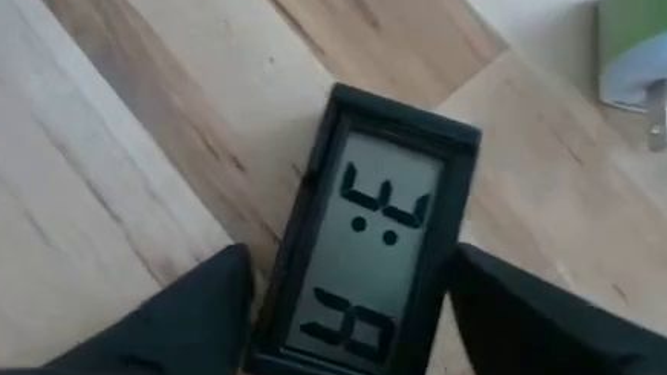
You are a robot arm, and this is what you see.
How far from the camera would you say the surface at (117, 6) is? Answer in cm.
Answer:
11 cm
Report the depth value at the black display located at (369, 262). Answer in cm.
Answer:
9 cm
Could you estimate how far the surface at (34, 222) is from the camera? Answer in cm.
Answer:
9 cm
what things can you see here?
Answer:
a small black digital display, two dark gripper fingers, a wood-look surface, and part of a green and white object with a metal prong
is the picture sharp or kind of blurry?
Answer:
it's a bit soft and blurry overall, especially the dark fingers at the bottom.
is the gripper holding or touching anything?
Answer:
its two dark fingers are on either side of the small black digital display and look to be touching or nearly touching it.
